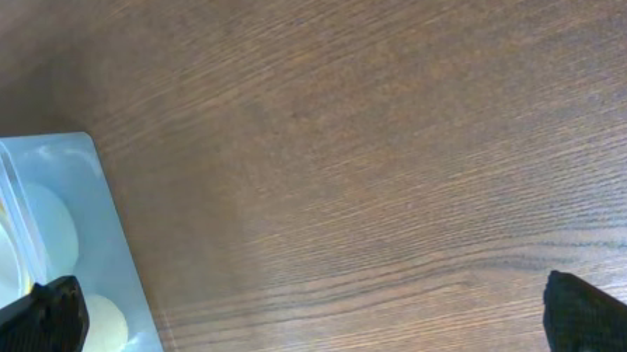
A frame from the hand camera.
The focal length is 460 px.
> Does the container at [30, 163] lie left or right of the jaws?
left
> Tell me how much farther the gripper must advance to line up with the container. [millimeters] Digits only.
210
